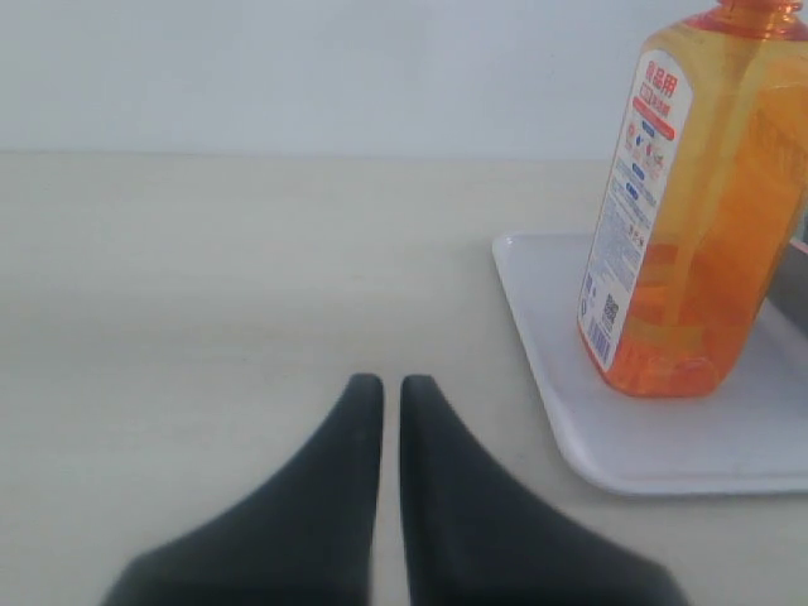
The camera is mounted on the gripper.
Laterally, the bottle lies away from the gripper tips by 14.6 cm to the right.
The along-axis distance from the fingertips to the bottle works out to 19.7 cm.
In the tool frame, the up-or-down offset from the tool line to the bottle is 0.1 cm up.
